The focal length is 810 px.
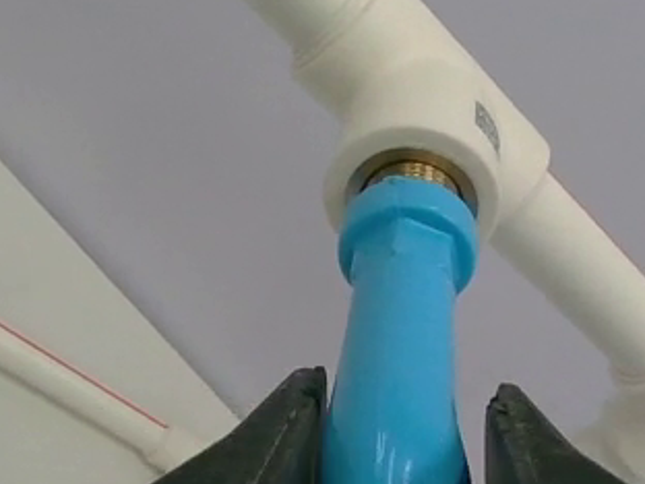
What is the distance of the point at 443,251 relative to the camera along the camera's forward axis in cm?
15.1

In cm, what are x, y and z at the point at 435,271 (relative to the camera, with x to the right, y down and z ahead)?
(2.0, 0.5, 14.5)

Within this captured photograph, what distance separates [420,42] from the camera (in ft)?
0.609

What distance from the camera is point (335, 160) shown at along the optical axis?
0.170 metres

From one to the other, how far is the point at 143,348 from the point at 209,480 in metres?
0.561

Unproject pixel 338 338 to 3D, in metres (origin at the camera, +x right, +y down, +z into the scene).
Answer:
(0.013, 0.074, 0.617)

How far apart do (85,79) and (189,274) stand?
16.0 centimetres

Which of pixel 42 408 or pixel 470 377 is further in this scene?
pixel 470 377

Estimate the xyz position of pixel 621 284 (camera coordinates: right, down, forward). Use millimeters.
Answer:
(82, 12, 215)

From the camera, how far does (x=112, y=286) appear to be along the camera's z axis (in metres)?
0.659

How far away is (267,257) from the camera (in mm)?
615

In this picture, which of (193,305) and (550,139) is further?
(193,305)

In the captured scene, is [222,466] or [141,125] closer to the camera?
[222,466]

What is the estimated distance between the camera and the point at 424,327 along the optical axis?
0.132 metres

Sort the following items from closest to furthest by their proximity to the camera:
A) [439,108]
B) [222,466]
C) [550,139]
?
[222,466] < [439,108] < [550,139]

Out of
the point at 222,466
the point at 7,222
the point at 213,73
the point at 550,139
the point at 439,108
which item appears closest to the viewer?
the point at 222,466

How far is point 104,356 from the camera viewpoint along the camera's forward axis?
1.988ft

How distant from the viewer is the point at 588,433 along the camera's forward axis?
26.5cm

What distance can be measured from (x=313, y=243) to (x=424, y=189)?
0.443 meters

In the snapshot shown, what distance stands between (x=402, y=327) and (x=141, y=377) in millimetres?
519

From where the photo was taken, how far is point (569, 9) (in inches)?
18.97

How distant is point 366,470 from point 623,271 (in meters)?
0.134

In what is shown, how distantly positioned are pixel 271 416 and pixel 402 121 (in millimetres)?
71
